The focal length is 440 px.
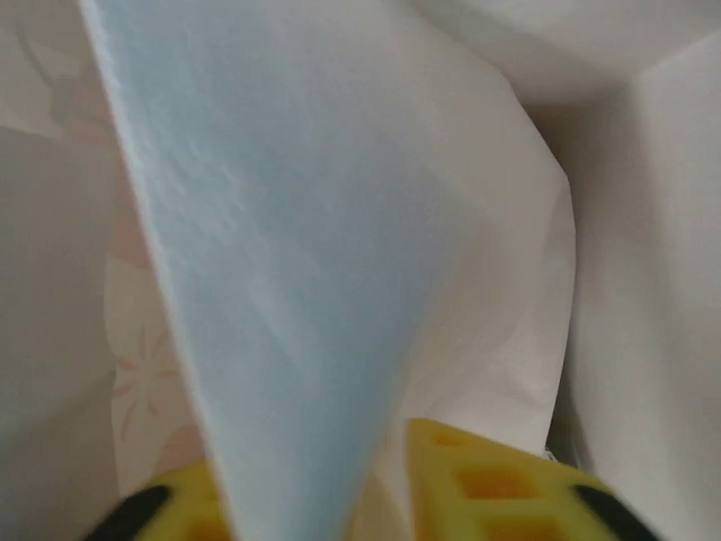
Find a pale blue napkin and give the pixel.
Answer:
(293, 225)

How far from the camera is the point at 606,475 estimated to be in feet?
0.468

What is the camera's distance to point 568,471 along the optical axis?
0.216ft

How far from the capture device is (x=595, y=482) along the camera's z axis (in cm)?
6.3

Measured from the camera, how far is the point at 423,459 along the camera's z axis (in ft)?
0.231

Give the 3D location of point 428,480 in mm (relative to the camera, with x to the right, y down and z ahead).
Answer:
(10, 30, 64)

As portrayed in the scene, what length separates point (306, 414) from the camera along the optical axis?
0.058 meters

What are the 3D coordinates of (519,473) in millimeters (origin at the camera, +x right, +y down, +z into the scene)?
(24, 30, 67)

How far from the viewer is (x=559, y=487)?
61mm

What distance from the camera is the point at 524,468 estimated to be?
67mm

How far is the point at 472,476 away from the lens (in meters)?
0.069
